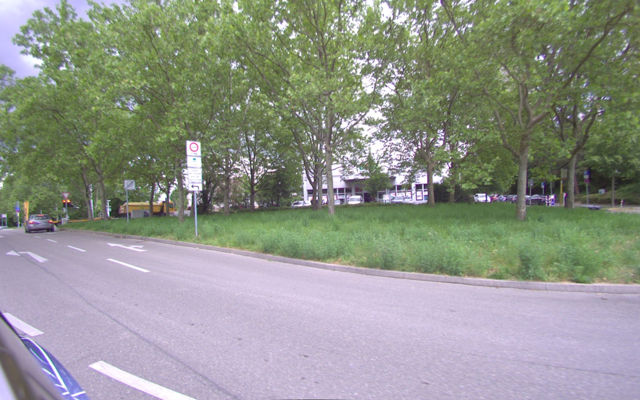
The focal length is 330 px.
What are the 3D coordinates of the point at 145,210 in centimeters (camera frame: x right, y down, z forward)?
(-2383, 156, 4686)

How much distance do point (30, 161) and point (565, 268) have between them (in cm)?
3458

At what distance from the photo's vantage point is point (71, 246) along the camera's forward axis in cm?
1379

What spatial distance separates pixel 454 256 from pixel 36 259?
460 inches

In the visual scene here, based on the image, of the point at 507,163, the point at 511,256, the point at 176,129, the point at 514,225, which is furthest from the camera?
the point at 507,163

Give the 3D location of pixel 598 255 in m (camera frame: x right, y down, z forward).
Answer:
(4.88, 0.94, 5.72)

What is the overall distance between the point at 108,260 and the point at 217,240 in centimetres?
359

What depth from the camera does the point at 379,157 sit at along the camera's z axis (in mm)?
36222

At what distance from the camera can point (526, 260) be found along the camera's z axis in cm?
590

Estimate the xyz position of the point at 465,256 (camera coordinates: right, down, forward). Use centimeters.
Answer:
(279, 103, 616)

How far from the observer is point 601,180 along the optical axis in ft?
153

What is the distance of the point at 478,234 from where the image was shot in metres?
9.65

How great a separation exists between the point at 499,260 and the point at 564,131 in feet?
79.3

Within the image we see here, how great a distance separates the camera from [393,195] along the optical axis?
5867cm

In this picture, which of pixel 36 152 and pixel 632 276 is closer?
pixel 632 276

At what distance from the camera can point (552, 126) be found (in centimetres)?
2274

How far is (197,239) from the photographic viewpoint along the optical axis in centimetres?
1308

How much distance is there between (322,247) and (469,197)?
35.6 meters

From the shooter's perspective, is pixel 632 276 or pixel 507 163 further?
pixel 507 163

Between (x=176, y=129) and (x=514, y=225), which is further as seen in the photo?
(x=176, y=129)

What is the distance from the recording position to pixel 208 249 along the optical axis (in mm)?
11196

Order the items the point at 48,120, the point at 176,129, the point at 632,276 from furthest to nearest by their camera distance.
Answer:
the point at 48,120 → the point at 176,129 → the point at 632,276

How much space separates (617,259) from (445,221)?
329 inches
